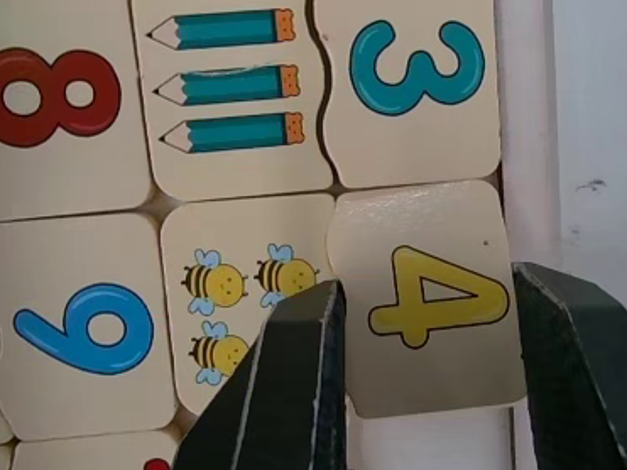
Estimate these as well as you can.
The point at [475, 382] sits 0.101 m from the camera.
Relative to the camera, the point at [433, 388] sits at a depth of 0.102 m.
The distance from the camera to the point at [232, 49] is 0.102 m.
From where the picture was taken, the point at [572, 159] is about 0.108 m away.
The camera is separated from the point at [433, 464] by 0.114 m.
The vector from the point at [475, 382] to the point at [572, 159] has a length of 0.040 m.
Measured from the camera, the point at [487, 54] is 0.103 m away.
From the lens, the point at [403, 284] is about 0.101 m away.
